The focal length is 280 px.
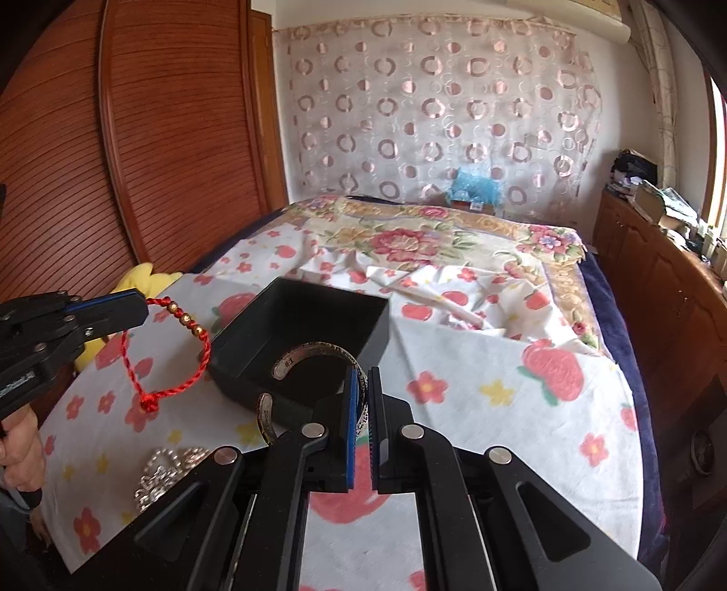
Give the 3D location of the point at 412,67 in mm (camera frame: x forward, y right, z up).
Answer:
(1331, 335, 1586)

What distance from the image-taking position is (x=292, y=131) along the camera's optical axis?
187.8cm

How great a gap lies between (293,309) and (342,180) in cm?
200.7

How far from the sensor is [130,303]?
113mm

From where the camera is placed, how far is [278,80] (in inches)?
63.45

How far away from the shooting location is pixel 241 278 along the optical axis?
2.645 feet

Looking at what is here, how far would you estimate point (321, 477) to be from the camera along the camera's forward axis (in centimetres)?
6.4

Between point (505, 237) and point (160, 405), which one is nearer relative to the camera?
point (160, 405)

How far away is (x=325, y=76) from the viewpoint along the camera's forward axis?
1.527m

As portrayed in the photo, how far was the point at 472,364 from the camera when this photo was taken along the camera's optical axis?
0.254 m

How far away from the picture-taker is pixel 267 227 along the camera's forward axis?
43.43 inches

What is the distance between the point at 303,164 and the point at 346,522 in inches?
92.53

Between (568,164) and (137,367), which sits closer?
(137,367)

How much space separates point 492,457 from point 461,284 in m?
0.810

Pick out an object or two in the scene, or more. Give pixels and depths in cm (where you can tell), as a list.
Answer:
- black open box (313, 313): 29.1 cm
- strawberry-print sheet (477, 391): 23.0 cm
- wooden wardrobe (150, 136): 59.7 cm
- silver cuff bangle (316, 350)
- red cord bracelet (175, 348)

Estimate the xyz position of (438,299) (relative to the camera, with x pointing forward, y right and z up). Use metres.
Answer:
(0.745, 0.208, 0.019)

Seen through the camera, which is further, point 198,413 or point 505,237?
point 505,237

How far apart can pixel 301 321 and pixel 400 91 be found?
6.261ft
